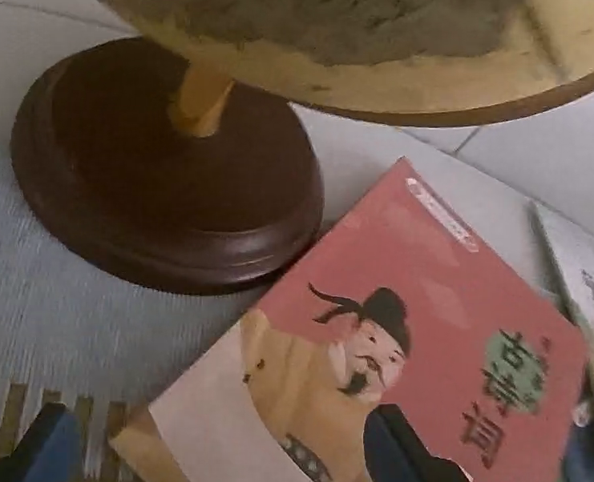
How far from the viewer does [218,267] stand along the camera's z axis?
172 millimetres

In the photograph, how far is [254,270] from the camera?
18.2 centimetres

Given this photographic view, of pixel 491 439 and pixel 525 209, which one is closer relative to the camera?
pixel 491 439

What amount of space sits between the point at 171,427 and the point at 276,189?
0.338 feet

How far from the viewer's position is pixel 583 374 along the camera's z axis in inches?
10.17

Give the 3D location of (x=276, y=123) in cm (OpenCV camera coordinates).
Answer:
(-0.8, -5.3, 21.8)

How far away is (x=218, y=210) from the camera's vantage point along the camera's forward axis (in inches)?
7.00

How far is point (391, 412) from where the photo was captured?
0.107 metres

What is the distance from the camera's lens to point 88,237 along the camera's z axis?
0.154m

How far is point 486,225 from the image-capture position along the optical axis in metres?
0.310

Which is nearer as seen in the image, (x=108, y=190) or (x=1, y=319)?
(x=1, y=319)

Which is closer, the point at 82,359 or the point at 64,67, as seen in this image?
the point at 82,359

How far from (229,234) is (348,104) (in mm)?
86

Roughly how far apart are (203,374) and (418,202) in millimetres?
162

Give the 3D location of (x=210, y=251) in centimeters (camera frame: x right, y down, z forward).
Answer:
(-3.0, 0.4, 17.1)

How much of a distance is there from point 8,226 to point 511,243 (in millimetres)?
299

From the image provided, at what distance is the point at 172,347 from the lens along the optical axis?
0.155 meters
